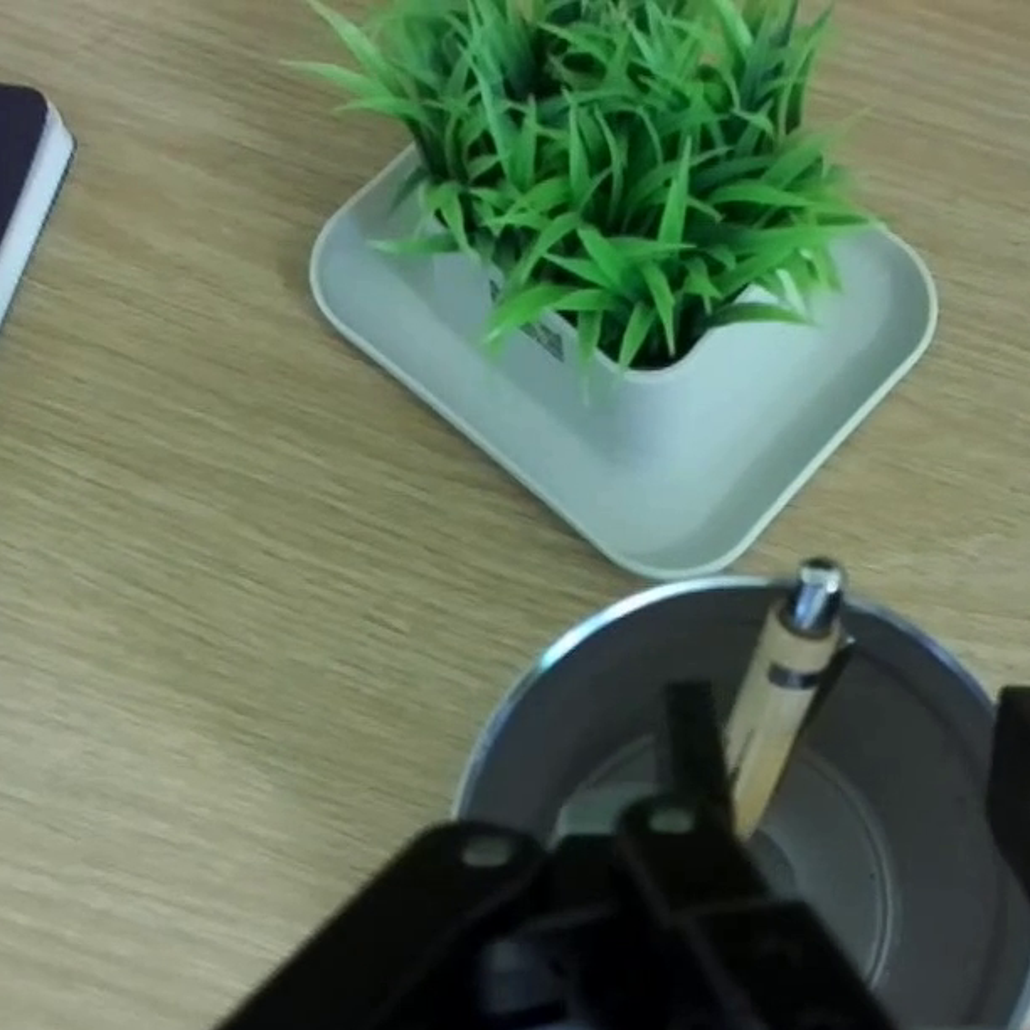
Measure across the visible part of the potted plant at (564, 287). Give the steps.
True size ≈ 15.4 cm
Opposite edges: (315, 287), (931, 287)
Apparent size = 931 - 315 = 616 px
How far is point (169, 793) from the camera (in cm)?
28.4
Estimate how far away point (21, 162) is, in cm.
31.8
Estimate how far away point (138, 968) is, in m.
0.27
